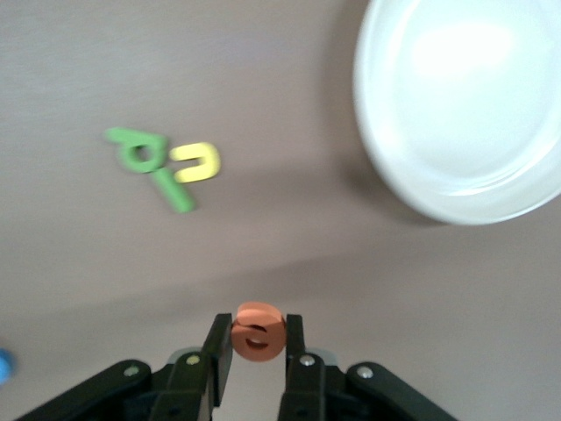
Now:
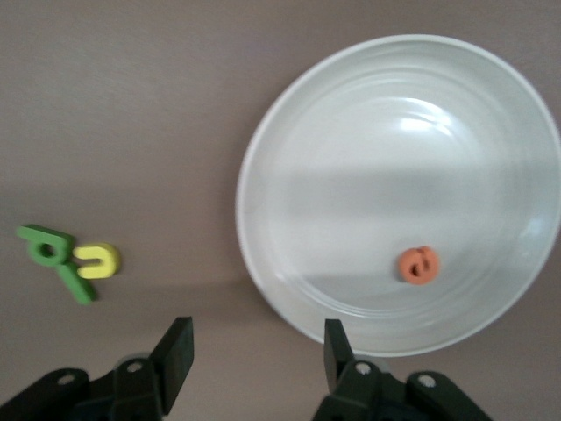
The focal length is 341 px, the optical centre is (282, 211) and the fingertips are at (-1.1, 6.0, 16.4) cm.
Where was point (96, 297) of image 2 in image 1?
[194, 204]
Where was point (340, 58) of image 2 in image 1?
out of view
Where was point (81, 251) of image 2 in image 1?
[179, 150]
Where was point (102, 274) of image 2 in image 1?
[204, 174]
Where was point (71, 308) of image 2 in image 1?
[169, 218]
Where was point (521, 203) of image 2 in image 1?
out of view
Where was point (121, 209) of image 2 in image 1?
[219, 101]
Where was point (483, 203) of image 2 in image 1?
out of view
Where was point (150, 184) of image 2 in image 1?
[249, 70]
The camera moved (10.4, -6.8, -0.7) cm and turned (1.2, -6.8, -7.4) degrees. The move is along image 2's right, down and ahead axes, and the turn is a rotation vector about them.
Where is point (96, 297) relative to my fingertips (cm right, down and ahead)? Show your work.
In image 1: (194, 204)
Lens distortion: small
Corrected for the turn = (194, 204) rotated by (-1.2, 6.8, 7.4) degrees = (237, 203)
Parallax in x = 237 - 96 = 141 px
Pixels from centre = 237 - 282 = -45 px
Depth = (focal length * move right - pixels from centre * move ahead) / parallax = (341 * 10.4 - (-45) * (-0.7)) / 141 = (3546.4 - 31.5) / 141 = 3514.9 / 141 = 24.9 cm
Right of the camera: about -13.7 cm
Down from the camera: about 6.3 cm
From the fingertips = (right, down, depth) - fingertips = (-13.7, 6.3, 24.9) - (-1.1, 6.0, 16.4) = (-12.6, 0.3, 8.5) cm
If I closed now, would that point be between the fingertips? no
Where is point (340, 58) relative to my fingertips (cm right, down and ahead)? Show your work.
In image 1: out of view, so can't triangulate
Depth: about 18.8 cm
Right of the camera = (x - centre x) * depth / focal length = (340 - 282) * 18.8 / 341 = 3.2 cm
Down from the camera = (y - centre y) * depth / focal length = (58 - 211) * 18.8 / 341 = -8.4 cm
From the fingertips = (right, down, depth) - fingertips = (3.2, -8.4, 18.8) - (-1.1, 6.0, 16.4) = (4.3, -14.4, 2.4) cm
If I closed now, would that point be between the fingertips? no
